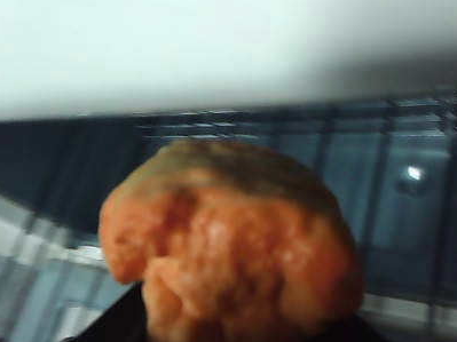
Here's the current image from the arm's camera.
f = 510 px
From the image, the width of the small lumpy golden-orange bread located at (x=234, y=236) is estimated at 4.0 centimeters.
Looking through the camera, the small lumpy golden-orange bread located at (x=234, y=236) is about 8.1 centimeters away.
